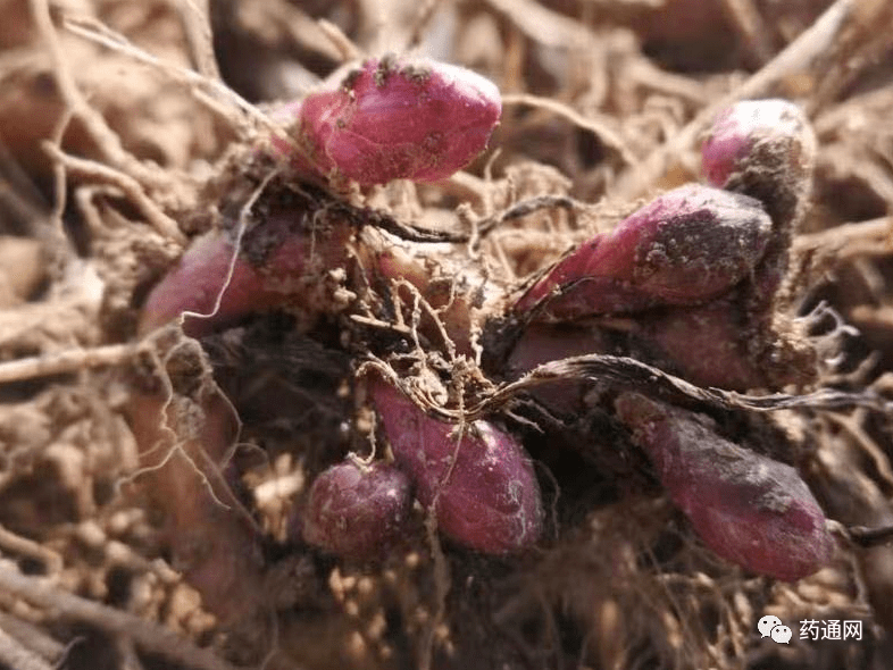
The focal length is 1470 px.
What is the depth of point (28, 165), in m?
0.227
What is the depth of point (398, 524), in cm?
16.5
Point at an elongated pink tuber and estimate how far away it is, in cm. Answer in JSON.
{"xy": [659, 257], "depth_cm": 16.3}
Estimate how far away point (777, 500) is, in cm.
16.0
